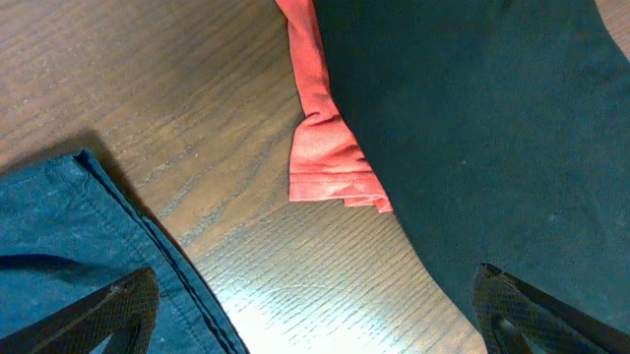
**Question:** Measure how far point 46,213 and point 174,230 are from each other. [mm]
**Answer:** 75 millimeters.

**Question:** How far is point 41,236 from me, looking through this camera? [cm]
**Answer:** 19.5 centimeters.

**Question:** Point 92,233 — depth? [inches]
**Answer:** 7.9 inches.

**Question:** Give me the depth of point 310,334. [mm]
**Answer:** 224 millimeters.

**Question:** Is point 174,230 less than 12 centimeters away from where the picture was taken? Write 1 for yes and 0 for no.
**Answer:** 0

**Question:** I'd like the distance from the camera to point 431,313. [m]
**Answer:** 0.237 meters.

